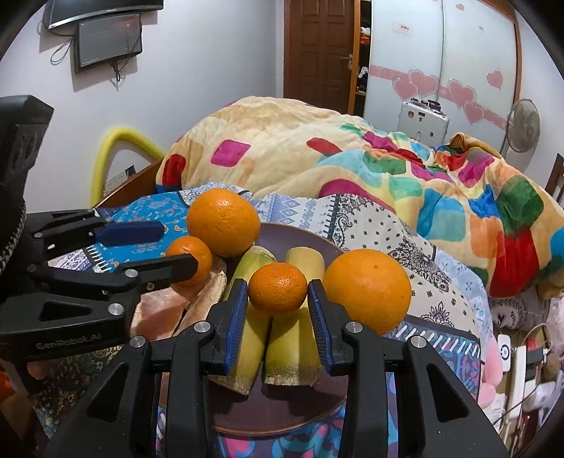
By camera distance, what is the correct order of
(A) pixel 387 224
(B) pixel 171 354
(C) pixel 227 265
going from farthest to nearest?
(A) pixel 387 224
(C) pixel 227 265
(B) pixel 171 354

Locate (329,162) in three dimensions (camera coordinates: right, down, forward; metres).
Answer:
(0.099, -0.131, 0.381)

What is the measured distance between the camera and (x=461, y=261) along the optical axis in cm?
28.8

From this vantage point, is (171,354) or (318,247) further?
(318,247)

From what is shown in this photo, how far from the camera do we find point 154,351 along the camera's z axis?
6.3cm

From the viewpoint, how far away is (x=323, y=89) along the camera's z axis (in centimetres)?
202.6

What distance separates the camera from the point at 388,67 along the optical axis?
1187 mm

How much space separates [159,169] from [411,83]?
184.5 centimetres

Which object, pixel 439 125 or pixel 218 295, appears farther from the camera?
pixel 439 125

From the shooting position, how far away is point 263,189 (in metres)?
0.420

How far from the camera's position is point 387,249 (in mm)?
269

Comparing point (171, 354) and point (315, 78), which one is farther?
point (315, 78)

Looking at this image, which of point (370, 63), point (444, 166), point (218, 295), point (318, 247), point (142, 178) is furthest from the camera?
point (370, 63)

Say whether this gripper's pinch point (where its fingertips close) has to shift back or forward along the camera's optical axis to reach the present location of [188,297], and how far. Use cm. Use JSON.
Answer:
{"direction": "forward", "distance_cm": 2.1}

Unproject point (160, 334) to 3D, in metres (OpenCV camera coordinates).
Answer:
(-0.078, 0.068, 0.121)

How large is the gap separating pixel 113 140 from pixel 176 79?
603mm

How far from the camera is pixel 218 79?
1.399 m

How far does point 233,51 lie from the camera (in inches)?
54.07

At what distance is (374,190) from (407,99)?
5.281 ft

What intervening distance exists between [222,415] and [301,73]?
9.047ft

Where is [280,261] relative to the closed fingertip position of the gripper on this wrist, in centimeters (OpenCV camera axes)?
(0.3, -1.1, 7.2)

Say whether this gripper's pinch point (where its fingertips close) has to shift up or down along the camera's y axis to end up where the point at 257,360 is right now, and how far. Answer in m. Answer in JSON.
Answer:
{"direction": "down", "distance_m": 0.038}

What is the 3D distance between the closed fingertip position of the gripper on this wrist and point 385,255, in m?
0.076

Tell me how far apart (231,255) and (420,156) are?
82.9cm

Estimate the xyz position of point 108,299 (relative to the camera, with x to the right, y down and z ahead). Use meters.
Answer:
(-0.079, 0.031, 0.077)

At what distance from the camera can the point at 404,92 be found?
1250 millimetres

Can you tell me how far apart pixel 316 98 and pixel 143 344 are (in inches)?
105.04
